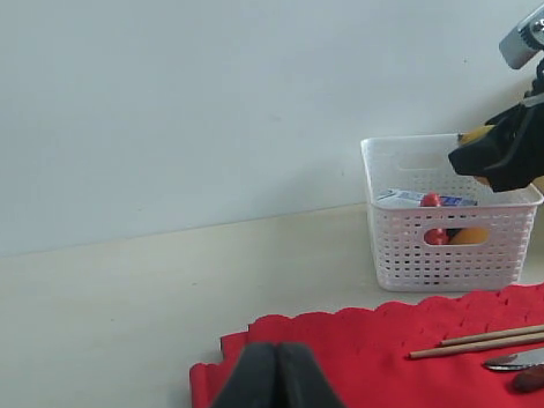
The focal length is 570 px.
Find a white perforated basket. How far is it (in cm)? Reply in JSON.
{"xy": [411, 163], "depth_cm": 73.3}
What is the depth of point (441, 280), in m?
0.545
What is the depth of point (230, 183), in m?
0.716
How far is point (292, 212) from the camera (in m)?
0.756
